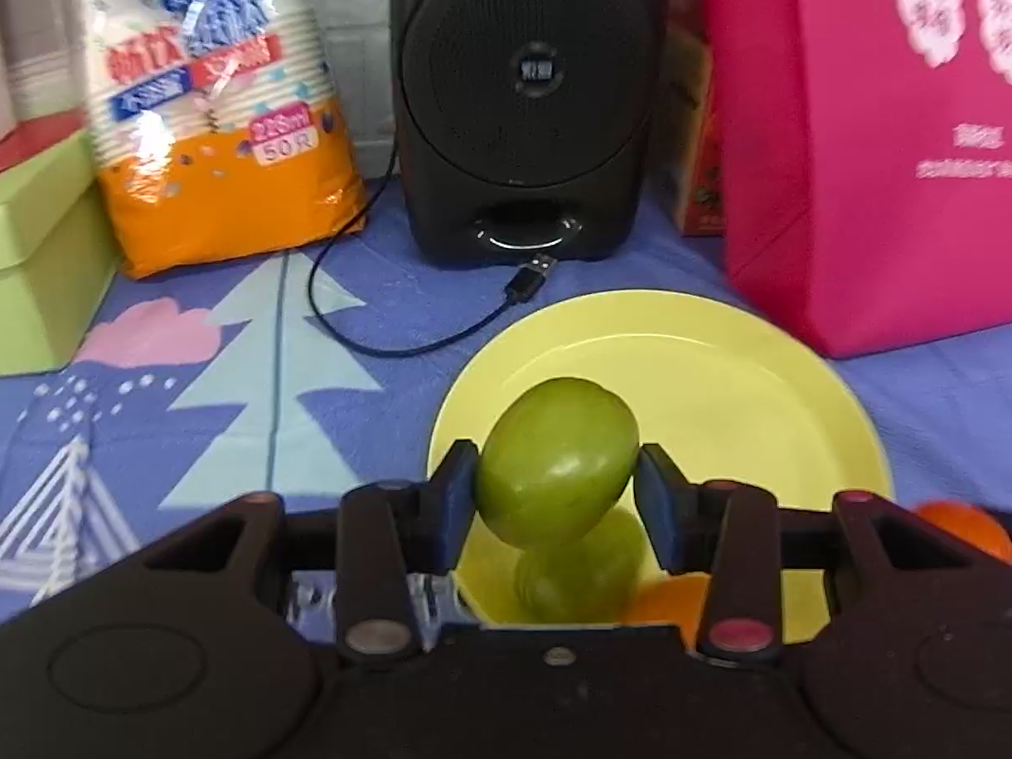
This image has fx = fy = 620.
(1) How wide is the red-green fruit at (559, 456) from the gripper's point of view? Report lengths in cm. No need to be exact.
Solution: About 3 centimetres.
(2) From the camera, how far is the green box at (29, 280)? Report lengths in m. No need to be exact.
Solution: Looks like 0.21 metres.
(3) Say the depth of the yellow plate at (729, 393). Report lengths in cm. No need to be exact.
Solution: Estimated at 28 centimetres.
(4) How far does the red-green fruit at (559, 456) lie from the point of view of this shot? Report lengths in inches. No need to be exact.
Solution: Maybe 5 inches.
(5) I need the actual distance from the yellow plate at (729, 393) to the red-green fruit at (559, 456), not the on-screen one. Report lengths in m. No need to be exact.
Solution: Roughly 0.16 metres in a straight line.
